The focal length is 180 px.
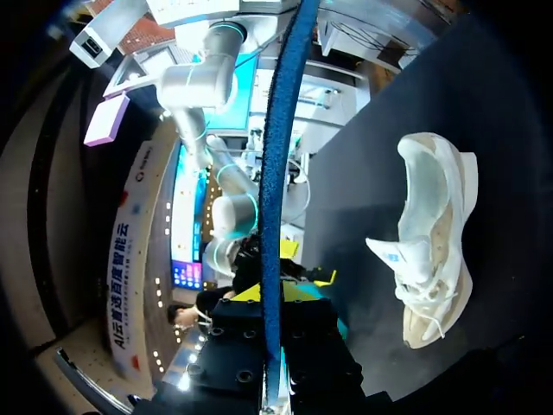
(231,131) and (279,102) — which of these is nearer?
(279,102)

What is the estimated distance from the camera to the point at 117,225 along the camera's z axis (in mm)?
4818

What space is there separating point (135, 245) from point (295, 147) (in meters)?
6.126

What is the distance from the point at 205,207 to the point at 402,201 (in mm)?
6813

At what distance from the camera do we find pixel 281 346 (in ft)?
0.210

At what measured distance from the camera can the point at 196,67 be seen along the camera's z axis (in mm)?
293

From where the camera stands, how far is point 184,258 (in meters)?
6.511

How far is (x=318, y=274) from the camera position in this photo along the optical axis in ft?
0.931

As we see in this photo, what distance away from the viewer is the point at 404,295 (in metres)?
0.161

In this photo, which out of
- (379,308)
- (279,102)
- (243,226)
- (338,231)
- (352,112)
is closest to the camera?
(279,102)

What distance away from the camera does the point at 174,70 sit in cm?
28.2

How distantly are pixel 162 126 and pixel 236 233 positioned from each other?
6347 mm

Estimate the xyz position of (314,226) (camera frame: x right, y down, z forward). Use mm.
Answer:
(194, 76, 895)

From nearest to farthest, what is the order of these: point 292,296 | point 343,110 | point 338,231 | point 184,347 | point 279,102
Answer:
point 279,102
point 292,296
point 338,231
point 343,110
point 184,347

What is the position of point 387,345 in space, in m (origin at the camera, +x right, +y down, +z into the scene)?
(0.231, 0.275, 0.246)

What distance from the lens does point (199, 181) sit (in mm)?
6316

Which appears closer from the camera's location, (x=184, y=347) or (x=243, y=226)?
(x=243, y=226)

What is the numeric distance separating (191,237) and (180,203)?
4.448 ft

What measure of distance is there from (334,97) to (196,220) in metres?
6.045

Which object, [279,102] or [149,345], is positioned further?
[149,345]

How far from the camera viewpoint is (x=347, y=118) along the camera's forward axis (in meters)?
1.977

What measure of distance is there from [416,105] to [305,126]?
4.243 m

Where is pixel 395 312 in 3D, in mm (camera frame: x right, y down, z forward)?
(237, 199, 262)
